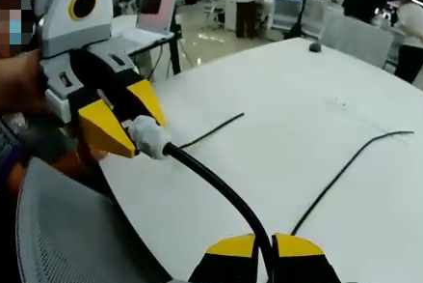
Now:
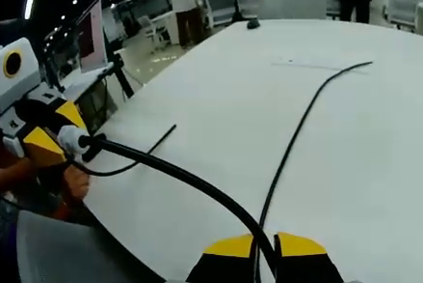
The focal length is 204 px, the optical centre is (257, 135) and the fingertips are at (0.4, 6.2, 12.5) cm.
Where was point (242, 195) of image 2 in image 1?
[271, 223]
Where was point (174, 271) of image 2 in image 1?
[181, 264]
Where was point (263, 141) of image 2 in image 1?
[302, 178]
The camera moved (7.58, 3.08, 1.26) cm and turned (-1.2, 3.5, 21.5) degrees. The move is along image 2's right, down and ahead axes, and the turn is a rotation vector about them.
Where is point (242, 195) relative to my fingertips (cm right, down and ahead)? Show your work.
In image 1: (271, 223)
Lens distortion: too large to triangulate
Depth: about 29.1 cm
Right of the camera: about -2.2 cm
Down from the camera: about 8.8 cm
Offset = (right, down, depth) - fingertips = (-2.2, 8.8, 29.1) - (0.4, 6.2, 12.5) = (-2.6, 2.6, 16.6) cm
Between the fingers? no
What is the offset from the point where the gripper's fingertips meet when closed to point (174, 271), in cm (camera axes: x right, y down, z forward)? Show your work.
In image 1: (181, 264)
Lens distortion: too large to triangulate
Depth: about 21.1 cm
Right of the camera: about -11.0 cm
Down from the camera: about 18.1 cm
Offset = (right, down, depth) - fingertips = (-11.0, 18.1, 21.1) - (0.4, 6.2, 12.5) = (-11.4, 11.9, 8.6) cm
Between the fingers? no
